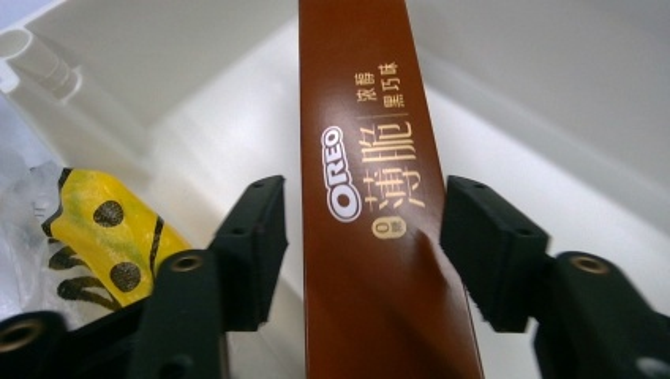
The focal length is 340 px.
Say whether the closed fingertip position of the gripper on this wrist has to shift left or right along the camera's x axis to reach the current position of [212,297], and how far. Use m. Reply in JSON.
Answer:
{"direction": "left", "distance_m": 0.029}

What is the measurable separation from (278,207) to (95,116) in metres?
0.131

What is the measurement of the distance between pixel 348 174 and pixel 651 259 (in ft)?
0.494

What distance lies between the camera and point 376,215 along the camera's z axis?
105 mm

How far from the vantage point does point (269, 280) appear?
0.263 feet

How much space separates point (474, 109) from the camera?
0.646 feet

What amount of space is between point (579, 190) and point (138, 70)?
23.5 centimetres

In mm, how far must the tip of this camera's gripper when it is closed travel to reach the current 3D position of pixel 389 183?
14

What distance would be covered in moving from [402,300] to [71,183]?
143 millimetres

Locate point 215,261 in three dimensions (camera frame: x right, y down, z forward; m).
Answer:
(-0.023, 0.014, 0.067)

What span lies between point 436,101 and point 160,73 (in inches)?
6.20

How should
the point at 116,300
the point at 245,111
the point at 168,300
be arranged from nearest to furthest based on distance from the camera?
the point at 168,300, the point at 116,300, the point at 245,111

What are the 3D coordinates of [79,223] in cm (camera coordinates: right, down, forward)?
(-10.4, 1.4, 13.9)

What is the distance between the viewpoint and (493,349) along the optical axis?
144 millimetres

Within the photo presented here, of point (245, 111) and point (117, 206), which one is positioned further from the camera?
point (245, 111)

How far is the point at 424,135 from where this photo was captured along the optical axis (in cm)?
13.0

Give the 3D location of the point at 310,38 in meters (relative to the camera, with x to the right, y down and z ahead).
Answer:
(-0.011, -0.070, 0.159)

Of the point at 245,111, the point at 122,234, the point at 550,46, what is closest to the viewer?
the point at 122,234

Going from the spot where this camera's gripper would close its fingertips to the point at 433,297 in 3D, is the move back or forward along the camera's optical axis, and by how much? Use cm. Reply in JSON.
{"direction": "back", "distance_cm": 2.0}

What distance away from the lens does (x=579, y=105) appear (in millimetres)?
170

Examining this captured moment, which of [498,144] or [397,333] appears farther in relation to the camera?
[498,144]

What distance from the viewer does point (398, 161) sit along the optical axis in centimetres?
12.1

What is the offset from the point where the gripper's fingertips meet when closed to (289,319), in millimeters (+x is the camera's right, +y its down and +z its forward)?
(-29, 53, 44)

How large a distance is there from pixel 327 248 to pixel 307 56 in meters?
0.094

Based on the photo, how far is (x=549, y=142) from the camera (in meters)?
0.184

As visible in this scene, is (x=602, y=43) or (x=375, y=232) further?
(x=602, y=43)

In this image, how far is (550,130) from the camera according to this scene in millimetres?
185
